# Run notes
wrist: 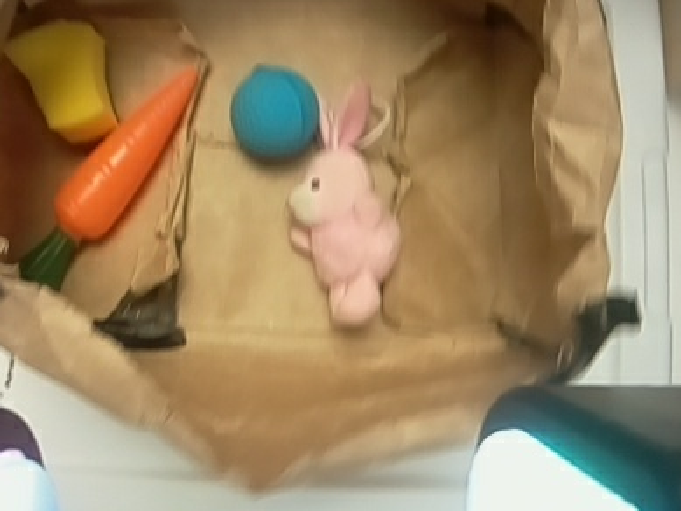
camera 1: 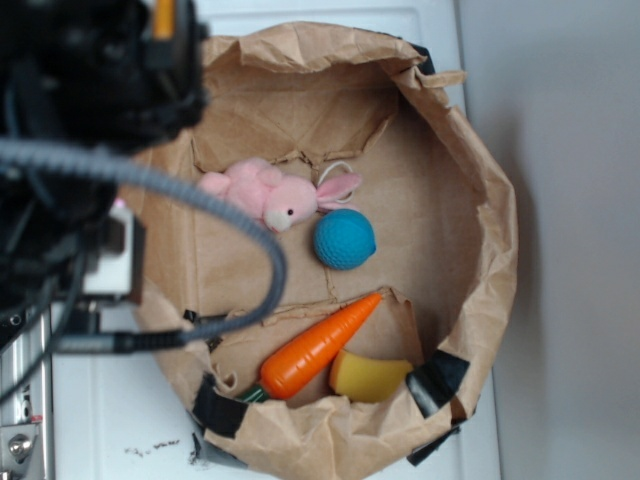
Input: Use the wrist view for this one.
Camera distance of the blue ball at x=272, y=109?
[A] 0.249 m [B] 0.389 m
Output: [A] 0.249 m
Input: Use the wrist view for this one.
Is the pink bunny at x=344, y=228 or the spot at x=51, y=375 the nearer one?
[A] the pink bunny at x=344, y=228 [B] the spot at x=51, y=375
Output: [B] the spot at x=51, y=375
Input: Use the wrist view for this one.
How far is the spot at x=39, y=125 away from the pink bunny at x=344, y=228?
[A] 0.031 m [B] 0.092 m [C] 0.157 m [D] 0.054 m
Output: [C] 0.157 m
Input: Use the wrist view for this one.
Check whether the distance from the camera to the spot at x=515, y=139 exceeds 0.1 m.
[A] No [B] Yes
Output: [B] Yes
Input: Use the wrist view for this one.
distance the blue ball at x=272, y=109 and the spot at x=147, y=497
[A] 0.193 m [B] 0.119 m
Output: [A] 0.193 m
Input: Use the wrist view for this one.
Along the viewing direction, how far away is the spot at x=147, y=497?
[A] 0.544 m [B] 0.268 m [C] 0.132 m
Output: [B] 0.268 m
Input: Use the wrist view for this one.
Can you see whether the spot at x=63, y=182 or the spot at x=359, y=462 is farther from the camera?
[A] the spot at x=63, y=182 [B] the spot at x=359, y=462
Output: [A] the spot at x=63, y=182
